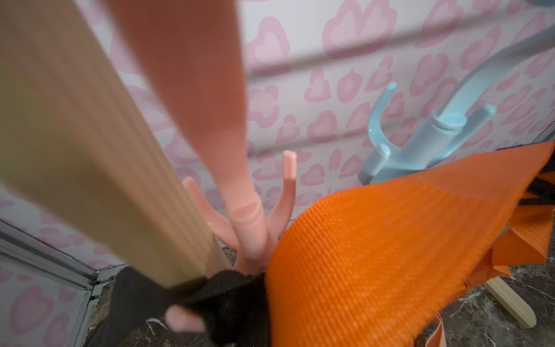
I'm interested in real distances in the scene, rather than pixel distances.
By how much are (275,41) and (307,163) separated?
0.214 metres

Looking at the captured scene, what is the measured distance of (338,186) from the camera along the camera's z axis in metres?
0.465

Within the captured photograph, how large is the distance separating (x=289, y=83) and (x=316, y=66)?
0.138ft

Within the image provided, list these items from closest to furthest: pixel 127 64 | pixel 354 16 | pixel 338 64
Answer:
pixel 127 64, pixel 354 16, pixel 338 64

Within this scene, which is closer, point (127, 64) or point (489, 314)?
point (127, 64)

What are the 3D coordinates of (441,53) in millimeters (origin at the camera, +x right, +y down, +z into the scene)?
(266, -174, 303)

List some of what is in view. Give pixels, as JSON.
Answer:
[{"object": "blurred rack post", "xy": [90, 151]}, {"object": "pink hook", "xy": [249, 216]}]

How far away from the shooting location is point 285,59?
257 millimetres

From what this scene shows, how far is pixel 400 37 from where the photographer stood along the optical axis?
272 mm

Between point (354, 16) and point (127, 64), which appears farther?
point (354, 16)

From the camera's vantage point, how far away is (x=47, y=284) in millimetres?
386

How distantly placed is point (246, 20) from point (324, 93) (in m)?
0.144

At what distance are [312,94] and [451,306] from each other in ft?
1.427

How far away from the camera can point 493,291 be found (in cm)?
35.7

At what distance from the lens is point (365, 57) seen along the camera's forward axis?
0.917 ft

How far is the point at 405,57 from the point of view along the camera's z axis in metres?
0.293

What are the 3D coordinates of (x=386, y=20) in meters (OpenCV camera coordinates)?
(0.150, -0.187, 0.254)

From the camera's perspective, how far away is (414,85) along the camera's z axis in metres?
0.330
